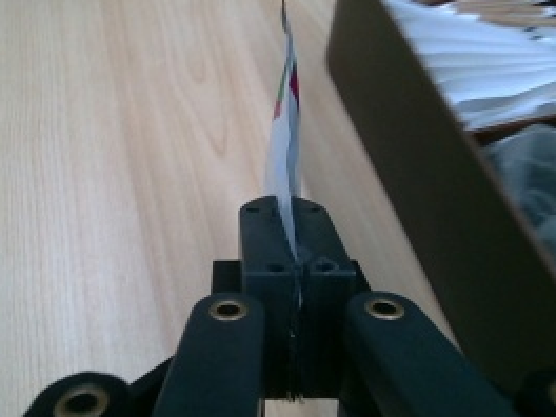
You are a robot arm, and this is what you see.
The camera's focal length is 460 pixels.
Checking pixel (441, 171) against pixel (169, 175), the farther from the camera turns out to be pixel (169, 175).
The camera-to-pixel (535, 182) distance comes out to 14.5 cm.
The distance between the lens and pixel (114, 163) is 20.3 cm.
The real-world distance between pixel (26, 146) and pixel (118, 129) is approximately 4.3 cm.
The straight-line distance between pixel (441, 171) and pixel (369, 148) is 5.5 cm.
